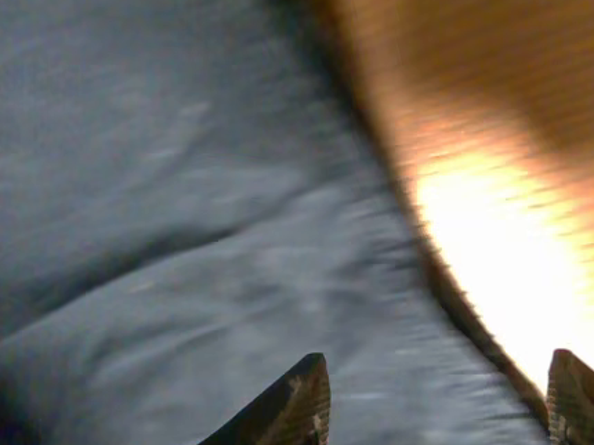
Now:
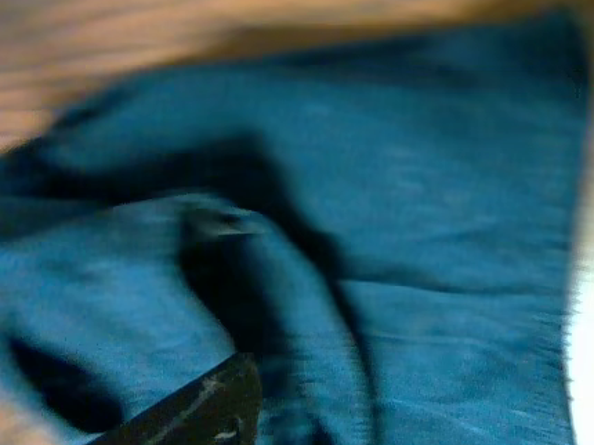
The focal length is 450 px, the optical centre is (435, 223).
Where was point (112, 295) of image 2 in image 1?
out of view
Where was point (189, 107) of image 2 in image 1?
out of view
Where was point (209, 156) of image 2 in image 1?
out of view
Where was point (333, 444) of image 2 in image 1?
out of view
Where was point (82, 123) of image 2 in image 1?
out of view
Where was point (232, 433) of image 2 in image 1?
on the gripper
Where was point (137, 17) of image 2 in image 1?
out of view
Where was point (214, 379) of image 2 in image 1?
on the gripper
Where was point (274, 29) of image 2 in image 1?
out of view
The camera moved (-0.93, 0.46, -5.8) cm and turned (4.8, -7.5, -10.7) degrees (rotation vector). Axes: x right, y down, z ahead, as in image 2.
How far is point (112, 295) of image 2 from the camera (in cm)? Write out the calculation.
Same point in image 1: out of view, so can't triangulate
Depth by eye ≈ 19.3 cm
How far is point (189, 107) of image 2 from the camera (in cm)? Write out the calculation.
Same point in image 1: out of view, so can't triangulate
Depth by eye ≈ 18.6 cm
